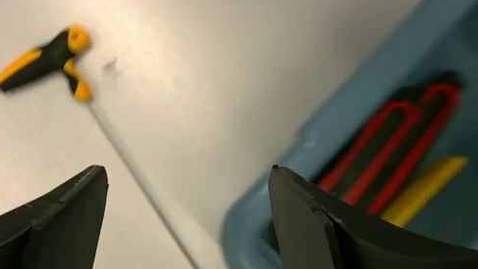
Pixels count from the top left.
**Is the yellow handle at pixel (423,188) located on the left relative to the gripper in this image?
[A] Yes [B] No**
B

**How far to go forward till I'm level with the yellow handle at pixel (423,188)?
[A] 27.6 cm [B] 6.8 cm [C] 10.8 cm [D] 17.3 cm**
B

